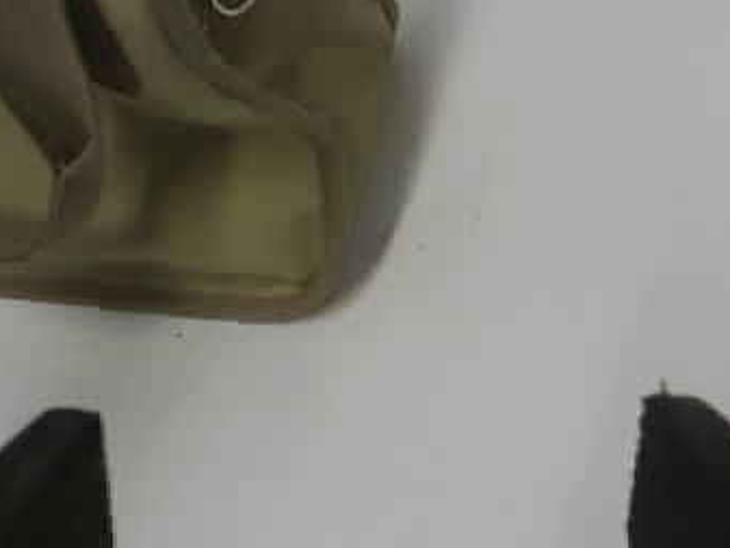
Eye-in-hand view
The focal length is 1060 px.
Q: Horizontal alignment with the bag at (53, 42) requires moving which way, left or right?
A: Left
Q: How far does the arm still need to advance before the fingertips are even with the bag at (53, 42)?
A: 22.8 cm
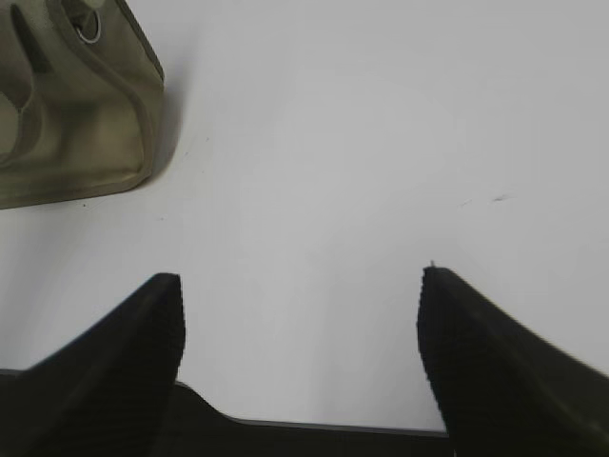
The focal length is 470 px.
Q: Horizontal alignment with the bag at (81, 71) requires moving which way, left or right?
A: Left
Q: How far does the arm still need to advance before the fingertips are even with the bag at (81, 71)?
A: 29.0 cm
